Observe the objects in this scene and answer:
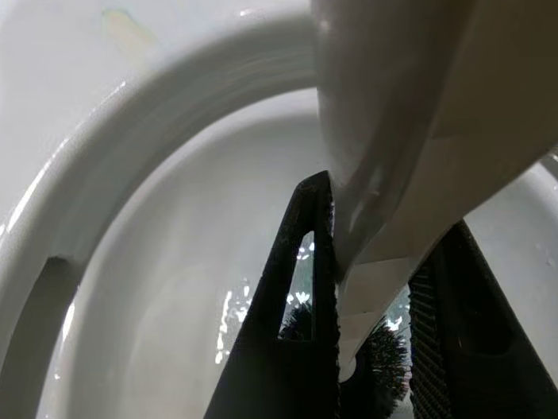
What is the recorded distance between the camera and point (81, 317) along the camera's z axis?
257 mm

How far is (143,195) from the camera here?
0.273 metres

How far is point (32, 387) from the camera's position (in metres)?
0.229

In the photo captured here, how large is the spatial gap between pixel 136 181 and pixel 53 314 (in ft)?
0.240

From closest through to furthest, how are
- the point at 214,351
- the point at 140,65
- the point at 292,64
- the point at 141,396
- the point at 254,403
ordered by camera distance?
the point at 254,403, the point at 140,65, the point at 292,64, the point at 141,396, the point at 214,351

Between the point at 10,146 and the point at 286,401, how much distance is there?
0.607ft

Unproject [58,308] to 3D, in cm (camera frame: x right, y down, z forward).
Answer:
(-10.1, 4.6, 24.3)

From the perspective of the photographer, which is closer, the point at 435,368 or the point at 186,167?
the point at 435,368

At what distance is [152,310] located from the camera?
0.983 feet

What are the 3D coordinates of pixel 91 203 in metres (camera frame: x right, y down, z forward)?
(-0.085, -0.002, 0.242)

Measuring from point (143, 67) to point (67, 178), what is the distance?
0.184 feet

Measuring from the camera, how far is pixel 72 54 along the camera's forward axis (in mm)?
223

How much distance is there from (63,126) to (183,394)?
0.177 metres

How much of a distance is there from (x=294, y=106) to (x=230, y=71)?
0.047 meters

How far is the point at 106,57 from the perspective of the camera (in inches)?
8.74

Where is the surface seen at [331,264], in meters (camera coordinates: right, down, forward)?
(0.010, 0.011, 0.100)

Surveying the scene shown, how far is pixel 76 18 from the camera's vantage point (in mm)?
227

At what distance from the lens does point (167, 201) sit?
28.6cm

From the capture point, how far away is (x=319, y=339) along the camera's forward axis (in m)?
0.081

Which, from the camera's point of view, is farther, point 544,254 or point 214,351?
point 214,351

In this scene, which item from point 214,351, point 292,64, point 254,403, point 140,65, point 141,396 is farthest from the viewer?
point 214,351

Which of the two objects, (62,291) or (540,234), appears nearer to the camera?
(62,291)

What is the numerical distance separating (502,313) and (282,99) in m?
0.214
